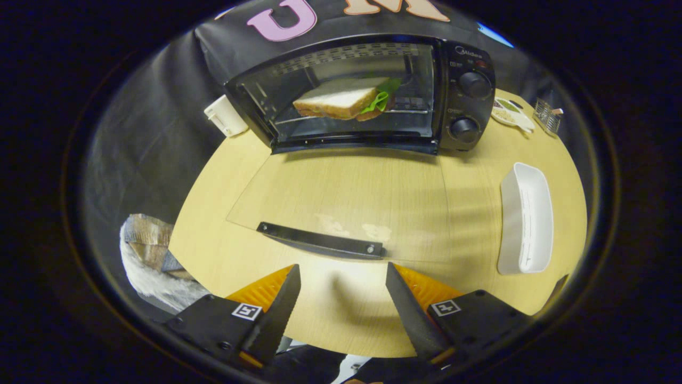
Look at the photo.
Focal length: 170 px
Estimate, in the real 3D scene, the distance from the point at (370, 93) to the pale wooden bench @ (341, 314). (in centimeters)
approximately 30.1 centimeters

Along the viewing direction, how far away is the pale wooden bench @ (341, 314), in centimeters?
approximately 16.4 centimeters

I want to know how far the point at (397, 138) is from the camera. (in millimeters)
approximately 221 millimeters

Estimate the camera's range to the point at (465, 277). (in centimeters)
approximately 14.8 centimeters

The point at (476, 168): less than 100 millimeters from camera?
no

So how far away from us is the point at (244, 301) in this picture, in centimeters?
approximately 7.5 centimeters

